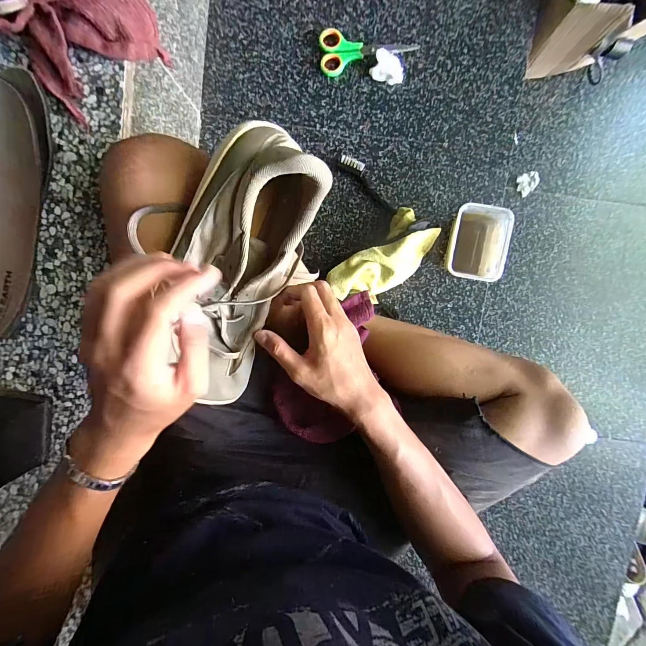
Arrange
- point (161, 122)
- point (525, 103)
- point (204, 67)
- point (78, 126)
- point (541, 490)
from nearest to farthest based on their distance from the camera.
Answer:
point (78, 126)
point (161, 122)
point (204, 67)
point (525, 103)
point (541, 490)

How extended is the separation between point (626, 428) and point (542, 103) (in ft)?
2.329

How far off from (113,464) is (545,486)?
0.857 m

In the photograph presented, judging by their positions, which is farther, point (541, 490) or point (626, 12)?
point (541, 490)

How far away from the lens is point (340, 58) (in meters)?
0.493

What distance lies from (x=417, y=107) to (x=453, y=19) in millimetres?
137

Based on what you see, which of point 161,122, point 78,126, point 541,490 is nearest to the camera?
point 78,126

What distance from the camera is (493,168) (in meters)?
0.512

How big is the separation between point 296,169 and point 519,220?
607 mm

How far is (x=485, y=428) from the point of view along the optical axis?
0.379 metres

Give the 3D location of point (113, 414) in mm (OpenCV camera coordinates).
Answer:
(-151, 66, 230)

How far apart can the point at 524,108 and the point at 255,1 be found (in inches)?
20.89

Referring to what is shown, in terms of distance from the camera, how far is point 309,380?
326mm

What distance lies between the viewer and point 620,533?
0.725 metres

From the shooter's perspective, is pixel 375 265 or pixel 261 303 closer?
pixel 261 303

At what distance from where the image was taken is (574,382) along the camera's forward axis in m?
0.700

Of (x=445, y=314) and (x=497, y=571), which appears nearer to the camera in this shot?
(x=497, y=571)

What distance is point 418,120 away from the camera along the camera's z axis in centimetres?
50.6

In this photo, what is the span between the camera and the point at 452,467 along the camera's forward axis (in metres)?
0.401

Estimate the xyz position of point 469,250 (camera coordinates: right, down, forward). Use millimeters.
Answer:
(236, -117, 517)

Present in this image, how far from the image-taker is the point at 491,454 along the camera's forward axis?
389 mm

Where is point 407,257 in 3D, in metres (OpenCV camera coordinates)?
(0.127, -0.098, 0.481)

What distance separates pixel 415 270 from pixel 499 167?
0.700 ft
